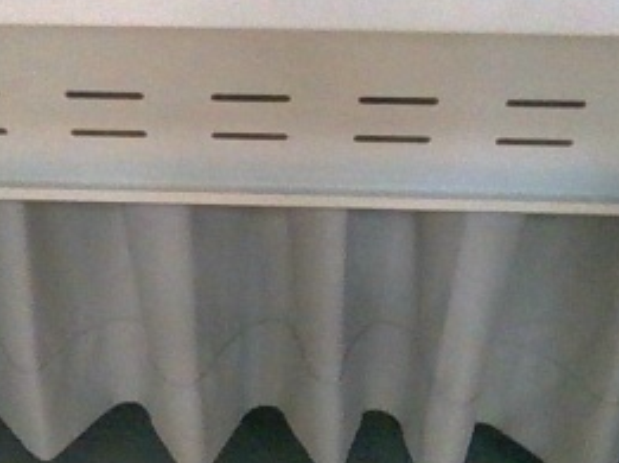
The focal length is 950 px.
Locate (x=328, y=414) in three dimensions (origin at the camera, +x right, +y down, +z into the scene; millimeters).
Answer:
(14, 149, 786)

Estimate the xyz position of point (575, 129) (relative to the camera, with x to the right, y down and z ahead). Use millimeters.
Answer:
(155, -61, 580)

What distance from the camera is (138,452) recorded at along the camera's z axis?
2.688ft

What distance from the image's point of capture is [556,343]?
0.80 metres

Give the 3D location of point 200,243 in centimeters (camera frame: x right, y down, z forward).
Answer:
(-8.4, 0.9, 71.7)

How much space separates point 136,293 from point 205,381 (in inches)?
3.89

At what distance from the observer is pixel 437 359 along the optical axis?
2.418 feet

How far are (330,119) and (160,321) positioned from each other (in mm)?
252

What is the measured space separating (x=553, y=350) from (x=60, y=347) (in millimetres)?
406

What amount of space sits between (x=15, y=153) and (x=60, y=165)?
0.03 m

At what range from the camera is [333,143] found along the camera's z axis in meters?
0.58

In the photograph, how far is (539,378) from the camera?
0.82m

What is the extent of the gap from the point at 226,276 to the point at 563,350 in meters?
0.28

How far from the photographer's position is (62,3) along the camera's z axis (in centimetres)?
36.2

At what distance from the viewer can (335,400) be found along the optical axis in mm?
777

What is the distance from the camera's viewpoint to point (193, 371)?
0.77 meters

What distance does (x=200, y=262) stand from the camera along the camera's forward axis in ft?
2.38
